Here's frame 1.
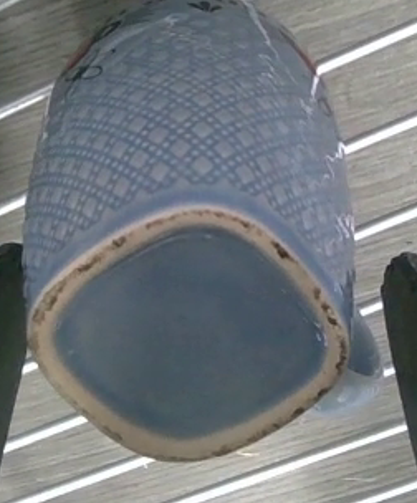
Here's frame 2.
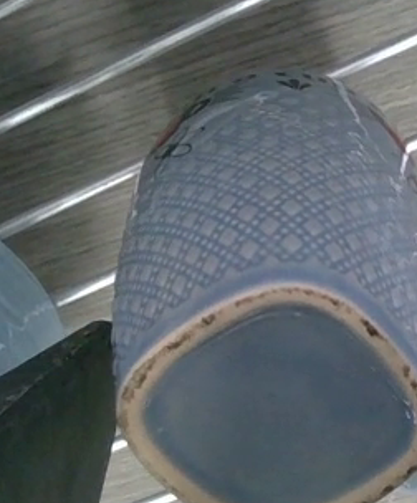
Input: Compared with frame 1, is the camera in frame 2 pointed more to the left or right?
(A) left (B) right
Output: (A)
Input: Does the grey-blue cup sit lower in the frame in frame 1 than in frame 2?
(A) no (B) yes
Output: (A)
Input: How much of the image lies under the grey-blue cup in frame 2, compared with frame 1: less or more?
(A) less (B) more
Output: (A)
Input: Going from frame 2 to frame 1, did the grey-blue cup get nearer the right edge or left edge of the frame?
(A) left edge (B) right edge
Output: (A)
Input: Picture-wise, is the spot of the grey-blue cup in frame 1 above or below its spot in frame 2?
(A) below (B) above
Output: (B)
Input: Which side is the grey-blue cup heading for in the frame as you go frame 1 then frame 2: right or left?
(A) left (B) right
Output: (B)
